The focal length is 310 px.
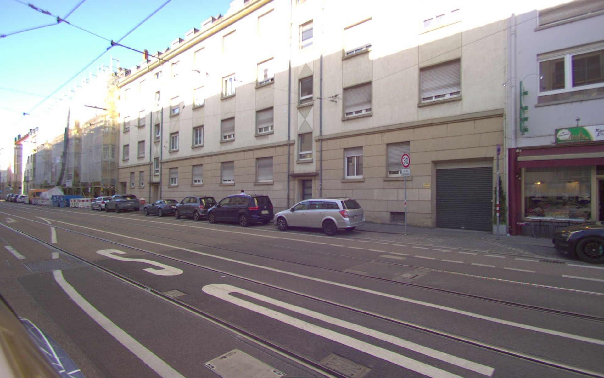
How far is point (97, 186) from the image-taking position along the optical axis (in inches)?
1483

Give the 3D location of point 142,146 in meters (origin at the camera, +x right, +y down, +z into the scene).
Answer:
(-16.93, -4.34, 34.34)

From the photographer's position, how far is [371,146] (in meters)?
15.9

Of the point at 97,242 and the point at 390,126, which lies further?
the point at 390,126

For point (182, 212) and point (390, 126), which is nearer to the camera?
point (390, 126)

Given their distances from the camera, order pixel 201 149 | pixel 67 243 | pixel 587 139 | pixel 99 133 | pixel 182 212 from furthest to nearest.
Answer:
pixel 99 133
pixel 201 149
pixel 182 212
pixel 587 139
pixel 67 243

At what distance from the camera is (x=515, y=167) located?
11838 millimetres

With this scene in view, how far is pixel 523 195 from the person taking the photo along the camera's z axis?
12.0 meters

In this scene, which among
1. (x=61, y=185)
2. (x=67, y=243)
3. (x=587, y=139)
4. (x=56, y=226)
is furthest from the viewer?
(x=61, y=185)

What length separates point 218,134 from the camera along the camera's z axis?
81.0ft

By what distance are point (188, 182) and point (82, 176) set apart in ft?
76.4

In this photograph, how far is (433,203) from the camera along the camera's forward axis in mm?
13949

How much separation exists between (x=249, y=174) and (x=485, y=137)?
14533 millimetres

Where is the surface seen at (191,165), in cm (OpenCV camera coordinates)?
(-920, -189, 2723)

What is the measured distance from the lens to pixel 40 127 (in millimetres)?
61034

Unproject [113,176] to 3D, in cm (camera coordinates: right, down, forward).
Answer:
(-2314, -138, 3939)

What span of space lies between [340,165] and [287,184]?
4.08 meters

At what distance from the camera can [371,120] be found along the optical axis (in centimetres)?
1594

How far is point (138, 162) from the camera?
34.5 m

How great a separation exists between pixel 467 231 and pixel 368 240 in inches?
177

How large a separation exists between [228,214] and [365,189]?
24.2 ft

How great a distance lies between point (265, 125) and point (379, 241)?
12964mm

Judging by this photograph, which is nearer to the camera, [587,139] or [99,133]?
[587,139]
